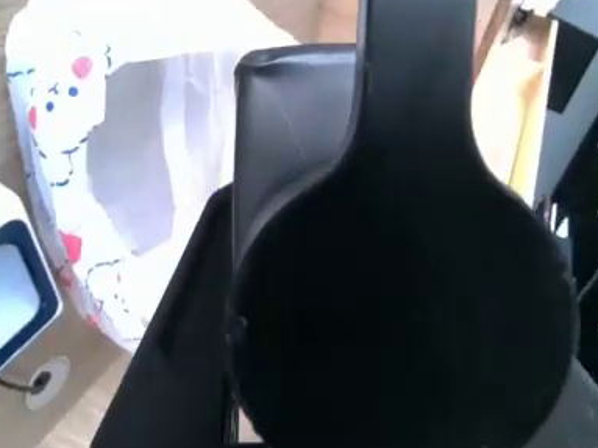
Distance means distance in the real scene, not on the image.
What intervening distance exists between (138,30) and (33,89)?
72 mm

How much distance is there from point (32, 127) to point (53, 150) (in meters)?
0.020

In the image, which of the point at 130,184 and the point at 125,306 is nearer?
the point at 125,306

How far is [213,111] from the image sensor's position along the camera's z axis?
0.495 m

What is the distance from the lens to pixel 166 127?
1.612 ft

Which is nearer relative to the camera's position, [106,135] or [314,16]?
[106,135]

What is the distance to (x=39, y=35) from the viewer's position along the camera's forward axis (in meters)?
0.294

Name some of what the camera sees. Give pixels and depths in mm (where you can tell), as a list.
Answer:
- bag (141, 135): 478 mm
- black pack (289, 127)

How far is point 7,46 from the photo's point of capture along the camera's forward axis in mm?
296

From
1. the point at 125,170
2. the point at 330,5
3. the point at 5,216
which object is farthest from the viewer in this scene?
the point at 330,5

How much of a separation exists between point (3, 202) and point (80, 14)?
0.121 m

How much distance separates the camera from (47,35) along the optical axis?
0.294 m

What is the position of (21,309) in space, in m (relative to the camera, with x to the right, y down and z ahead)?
(-0.182, 0.056, 0.326)

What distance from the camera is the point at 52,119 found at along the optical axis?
11.30 inches

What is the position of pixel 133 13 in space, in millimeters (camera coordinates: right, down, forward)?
(-104, -133, 317)

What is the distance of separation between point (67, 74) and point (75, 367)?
376mm

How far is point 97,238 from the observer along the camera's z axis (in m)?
0.343

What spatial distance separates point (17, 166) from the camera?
1.170 feet
